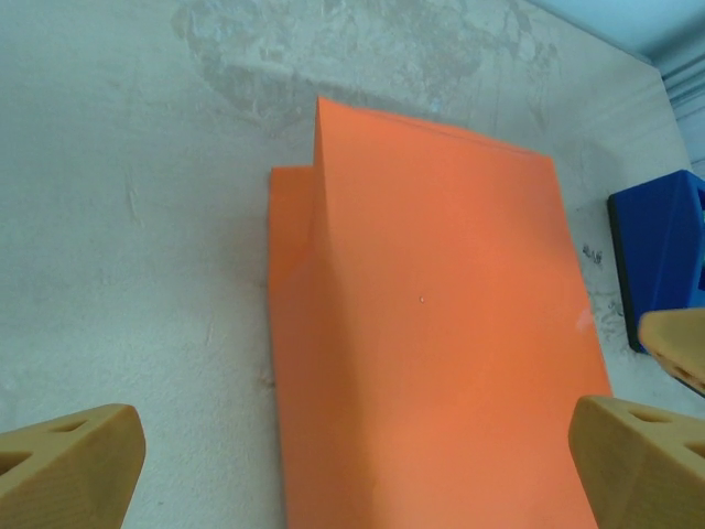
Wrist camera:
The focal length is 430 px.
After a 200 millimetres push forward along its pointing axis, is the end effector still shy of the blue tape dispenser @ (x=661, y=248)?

Yes

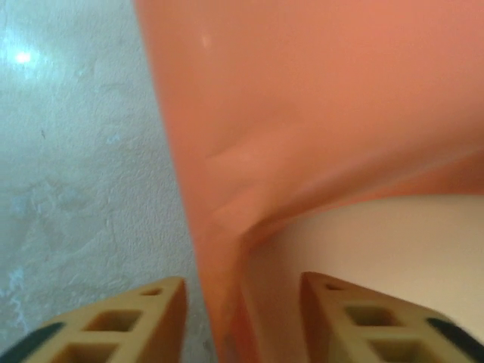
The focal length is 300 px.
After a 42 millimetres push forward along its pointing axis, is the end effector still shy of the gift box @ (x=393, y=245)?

No

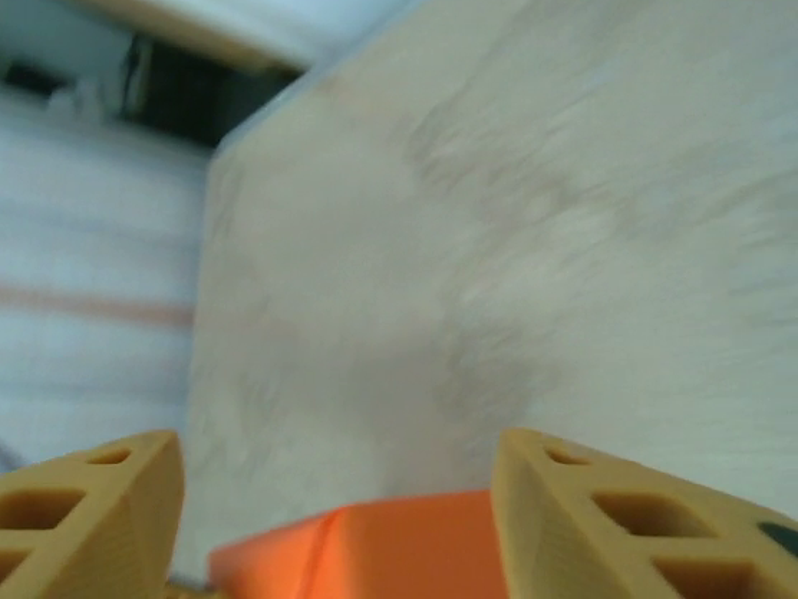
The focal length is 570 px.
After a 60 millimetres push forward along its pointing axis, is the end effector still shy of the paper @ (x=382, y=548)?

Yes

